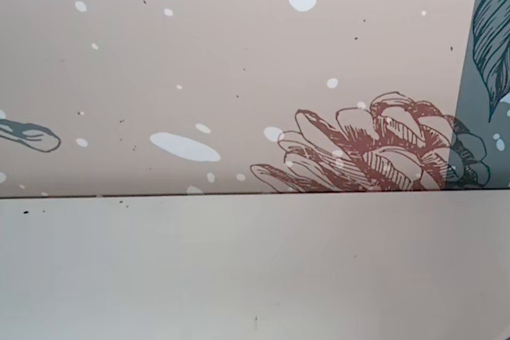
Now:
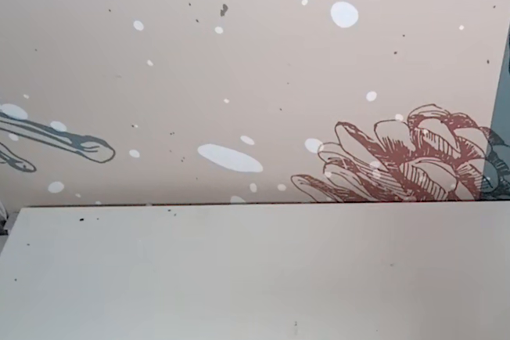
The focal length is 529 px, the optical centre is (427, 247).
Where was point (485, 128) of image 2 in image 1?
[450, 117]
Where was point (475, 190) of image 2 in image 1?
[440, 179]
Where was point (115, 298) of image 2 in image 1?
[63, 295]
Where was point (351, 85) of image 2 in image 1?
[311, 71]
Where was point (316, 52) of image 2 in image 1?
[273, 36]
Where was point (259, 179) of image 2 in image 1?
[216, 169]
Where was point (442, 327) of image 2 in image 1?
[407, 319]
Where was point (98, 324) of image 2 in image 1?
[44, 323]
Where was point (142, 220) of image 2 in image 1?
[92, 212]
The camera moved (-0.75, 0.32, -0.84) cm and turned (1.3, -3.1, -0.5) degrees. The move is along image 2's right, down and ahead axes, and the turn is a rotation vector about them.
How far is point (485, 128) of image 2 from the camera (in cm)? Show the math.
Match in image 1: (450, 117)
Lens distortion: small, but non-square pixels can throw off triangulation
Estimated depth ≈ 57.4 cm
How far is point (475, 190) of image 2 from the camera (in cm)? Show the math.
Match in image 1: (440, 179)
Lens distortion: small
Corrected for the turn = (440, 179) rotated by (-1.3, 3.1, 0.5) degrees = (469, 191)
Disparity in x = 469 − 475 = -6 px, too small to triangulate
Estimated depth ≈ 63.6 cm
